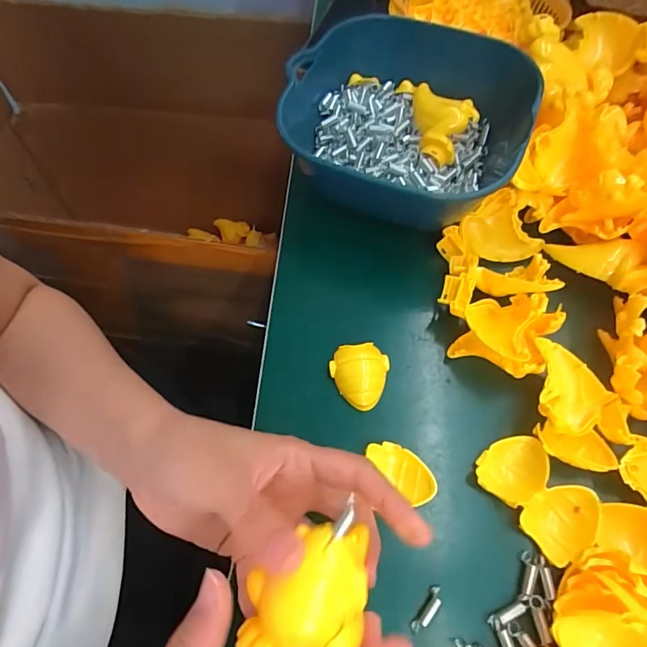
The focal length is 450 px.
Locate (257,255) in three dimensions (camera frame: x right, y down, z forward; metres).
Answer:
(-0.059, -0.061, 0.404)

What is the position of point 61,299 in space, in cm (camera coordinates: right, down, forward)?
(-20.4, -1.9, 34.9)

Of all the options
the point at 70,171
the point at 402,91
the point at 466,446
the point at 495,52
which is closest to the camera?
the point at 466,446

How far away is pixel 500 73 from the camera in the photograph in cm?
36.7

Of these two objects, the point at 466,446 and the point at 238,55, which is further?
the point at 238,55

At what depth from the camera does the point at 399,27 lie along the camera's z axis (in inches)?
14.52

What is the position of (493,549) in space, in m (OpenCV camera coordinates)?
(0.100, 0.133, 0.264)

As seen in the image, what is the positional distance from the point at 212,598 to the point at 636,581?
20.3cm

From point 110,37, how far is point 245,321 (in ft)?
1.516

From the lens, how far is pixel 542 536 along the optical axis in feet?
0.860

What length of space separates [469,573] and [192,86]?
2.390ft

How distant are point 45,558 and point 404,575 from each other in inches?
8.74

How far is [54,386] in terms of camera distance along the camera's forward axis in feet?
0.942

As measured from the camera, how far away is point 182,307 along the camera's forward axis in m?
0.493

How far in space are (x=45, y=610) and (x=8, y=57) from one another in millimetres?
746

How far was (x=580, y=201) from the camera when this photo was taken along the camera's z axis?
331mm

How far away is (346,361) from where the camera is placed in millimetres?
303

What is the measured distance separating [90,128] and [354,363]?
73.0cm

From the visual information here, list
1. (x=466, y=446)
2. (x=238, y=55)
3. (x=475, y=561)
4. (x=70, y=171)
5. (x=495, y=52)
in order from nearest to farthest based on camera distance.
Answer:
(x=475, y=561) → (x=466, y=446) → (x=495, y=52) → (x=238, y=55) → (x=70, y=171)

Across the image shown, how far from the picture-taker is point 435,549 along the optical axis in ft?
0.862

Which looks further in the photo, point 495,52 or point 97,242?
point 97,242

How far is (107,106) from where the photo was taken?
74.0 centimetres

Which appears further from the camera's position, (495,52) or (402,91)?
(402,91)
